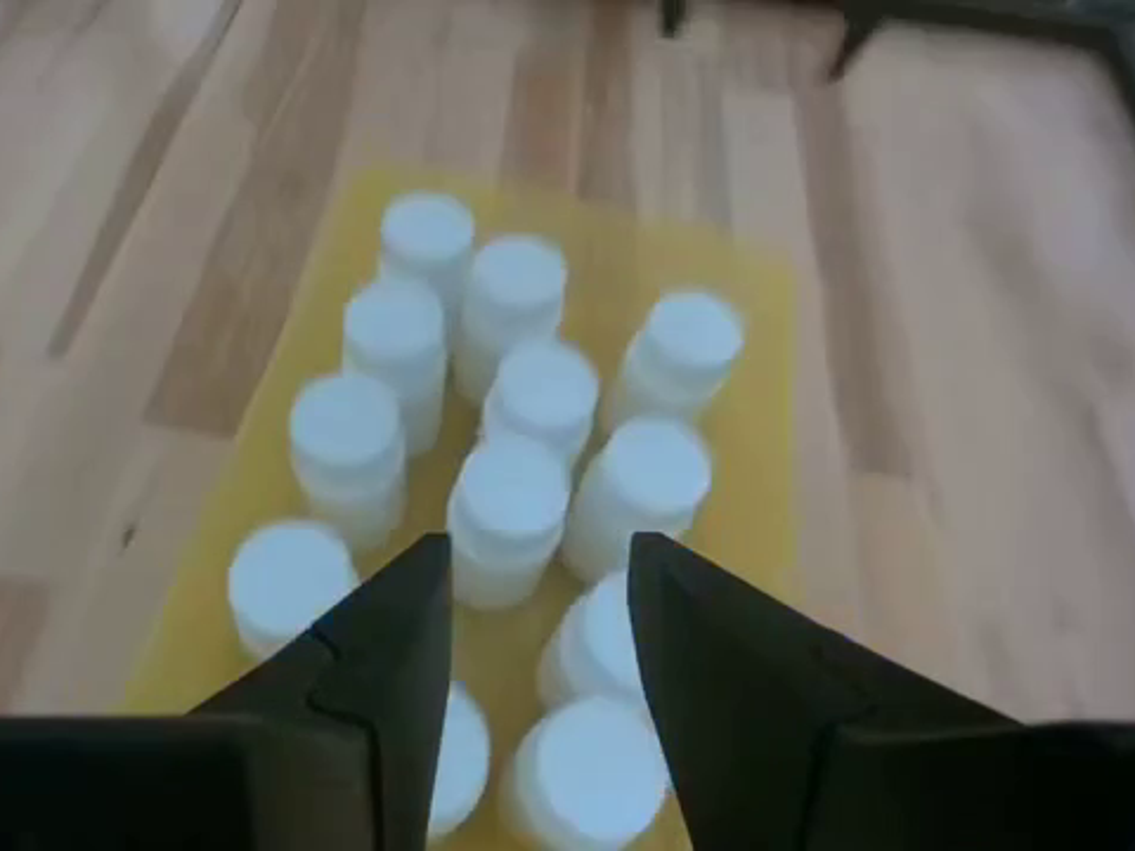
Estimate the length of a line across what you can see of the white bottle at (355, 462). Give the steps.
Actual size ~ 3.7 cm
Opposite edges: (292, 462), (403, 462)
Size in the image = 403 - 292 = 111 px
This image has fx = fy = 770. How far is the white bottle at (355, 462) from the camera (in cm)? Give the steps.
Depth = focal length * actual size / size in the image = 770 * 3.7 / 111 = 25.7 cm
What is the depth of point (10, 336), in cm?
34.2
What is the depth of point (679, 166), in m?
0.438
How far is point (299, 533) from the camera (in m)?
0.231
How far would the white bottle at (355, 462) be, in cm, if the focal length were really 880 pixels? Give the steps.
Depth = focal length * actual size / size in the image = 880 * 3.7 / 111 = 29.3 cm
